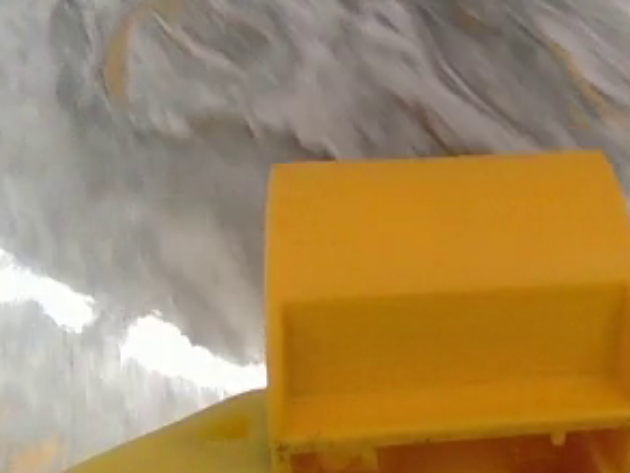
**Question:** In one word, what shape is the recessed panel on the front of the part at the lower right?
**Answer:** Rectangular

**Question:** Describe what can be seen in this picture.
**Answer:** A chunky orange-yellow plastic part, with a paler yellow curved piece beside it, sits in front of a grey, streaky, marble-like surface with a bright patch of glare.

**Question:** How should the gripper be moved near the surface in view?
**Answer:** Move it slowly and avoid scraping or pressing hard against the surface.

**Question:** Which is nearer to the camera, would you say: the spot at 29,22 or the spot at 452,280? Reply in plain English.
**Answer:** Should be the spot at 452,280.

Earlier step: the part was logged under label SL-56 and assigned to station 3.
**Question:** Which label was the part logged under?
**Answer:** Label SL-56

